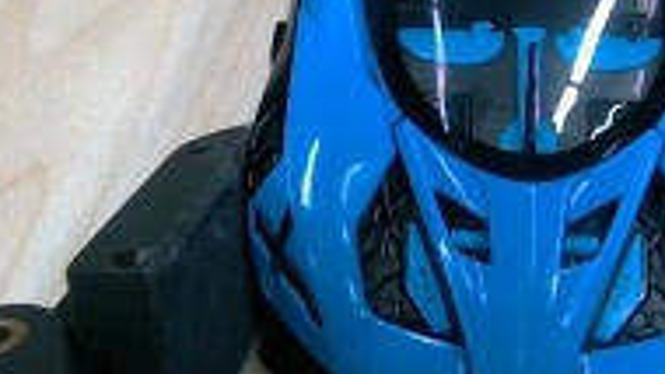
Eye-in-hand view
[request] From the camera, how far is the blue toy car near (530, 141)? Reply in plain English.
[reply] The depth is 7.8 cm.
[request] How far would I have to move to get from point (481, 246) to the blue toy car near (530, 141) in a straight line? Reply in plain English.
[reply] About 1.2 cm apart.
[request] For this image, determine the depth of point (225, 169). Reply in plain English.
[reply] 8.3 cm from the camera.
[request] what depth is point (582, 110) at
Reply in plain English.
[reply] Looks like 7.8 cm.
